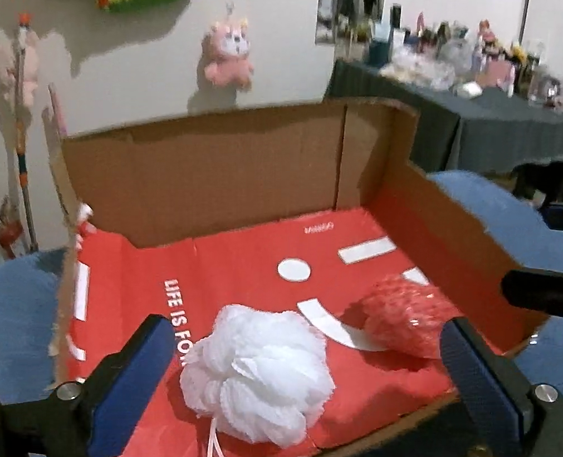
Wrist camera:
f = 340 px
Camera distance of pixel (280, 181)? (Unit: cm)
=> Approximately 35.6 centimeters
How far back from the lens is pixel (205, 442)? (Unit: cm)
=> Approximately 19.1 centimeters
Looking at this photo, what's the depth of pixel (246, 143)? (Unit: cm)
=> Approximately 31.8 centimeters
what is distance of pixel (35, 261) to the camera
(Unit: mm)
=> Approximately 317 millimeters
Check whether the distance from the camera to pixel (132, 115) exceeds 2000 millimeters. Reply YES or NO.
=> NO
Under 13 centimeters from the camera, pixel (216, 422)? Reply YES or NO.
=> NO
